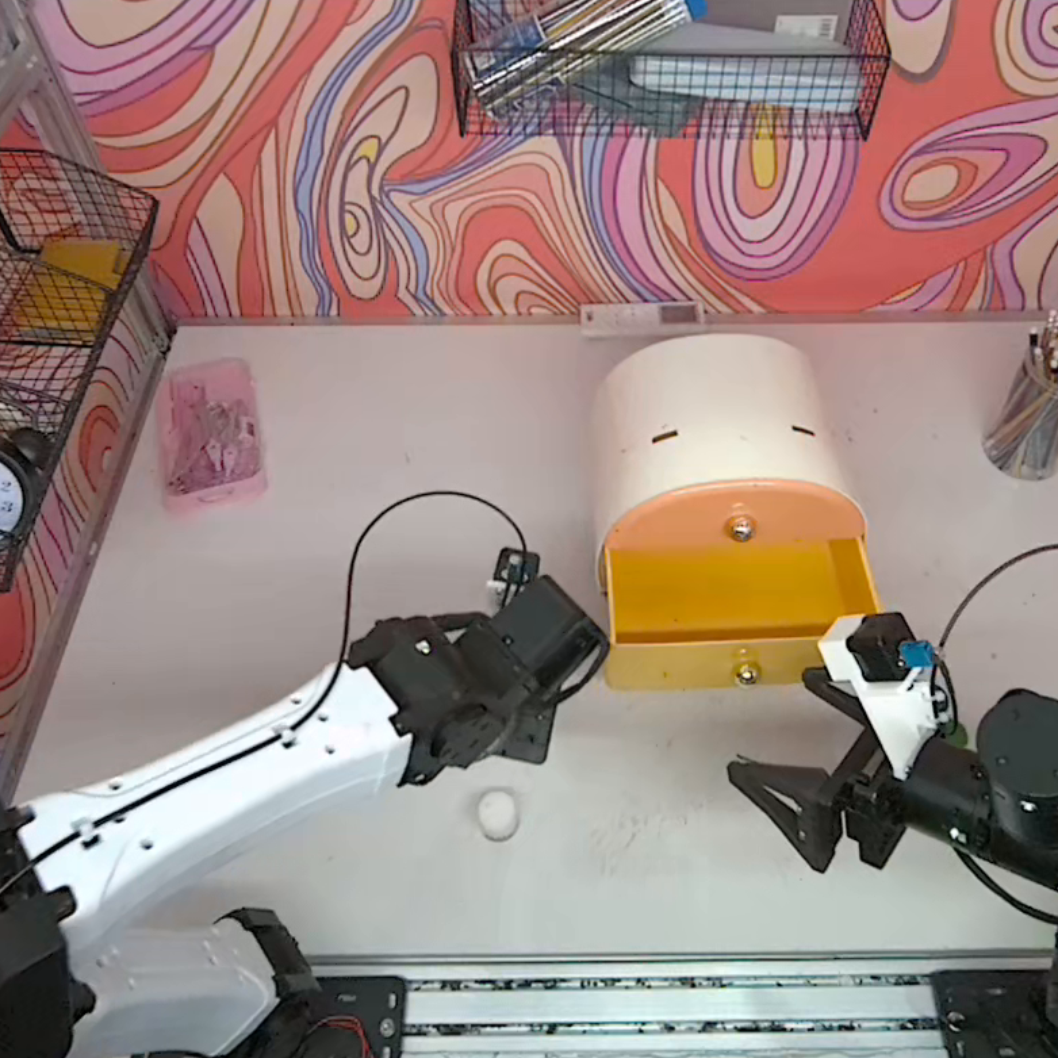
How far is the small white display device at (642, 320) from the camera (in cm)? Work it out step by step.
Opposite edges: (578, 323), (705, 317)
True span ≈ 15.6 cm
Span in the image = sqrt((705 - 578)^2 + (323 - 317)^2) = 127 px
Focal length ≈ 990 px
Depth = focal length * true span / span in the image = 990 * 15.6 / 127 = 121.6 cm
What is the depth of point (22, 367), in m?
0.94
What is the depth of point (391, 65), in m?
1.01
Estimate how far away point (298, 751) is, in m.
0.50
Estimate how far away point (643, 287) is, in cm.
123.9
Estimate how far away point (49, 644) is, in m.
1.01
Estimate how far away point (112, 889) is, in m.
0.42
